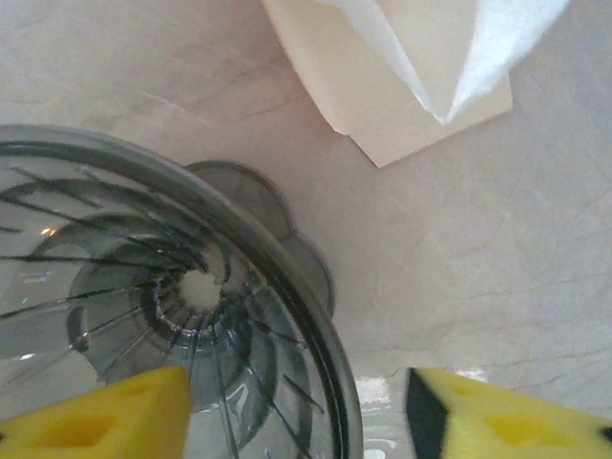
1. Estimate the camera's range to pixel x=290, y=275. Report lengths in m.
Maybe 0.062 m.
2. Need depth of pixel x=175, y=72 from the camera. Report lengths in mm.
Depth: 136 mm.
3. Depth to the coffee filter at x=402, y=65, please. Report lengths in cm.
The coffee filter at x=402, y=65 sits about 12.7 cm away.
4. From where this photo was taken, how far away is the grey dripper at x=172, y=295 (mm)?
About 147 mm.
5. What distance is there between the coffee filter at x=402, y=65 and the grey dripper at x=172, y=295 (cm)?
~11.0 cm
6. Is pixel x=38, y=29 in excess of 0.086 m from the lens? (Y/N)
Y
